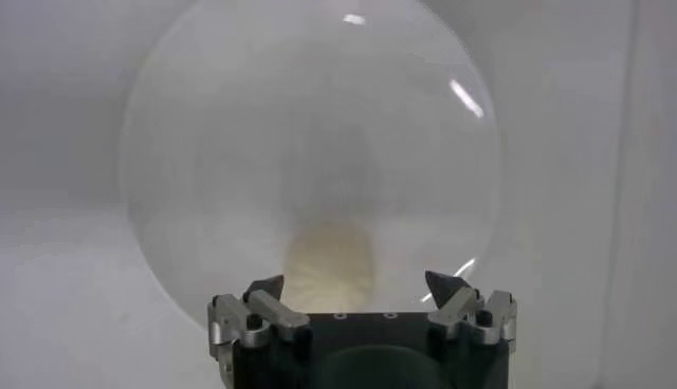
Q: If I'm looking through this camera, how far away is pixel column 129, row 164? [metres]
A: 0.238m
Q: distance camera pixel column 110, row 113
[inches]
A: 9.9in
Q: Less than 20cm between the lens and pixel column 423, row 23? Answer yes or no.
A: No
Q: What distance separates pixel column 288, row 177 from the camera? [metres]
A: 0.286m
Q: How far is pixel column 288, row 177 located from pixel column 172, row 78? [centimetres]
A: 10.9cm
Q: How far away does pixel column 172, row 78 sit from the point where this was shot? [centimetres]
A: 24.3cm
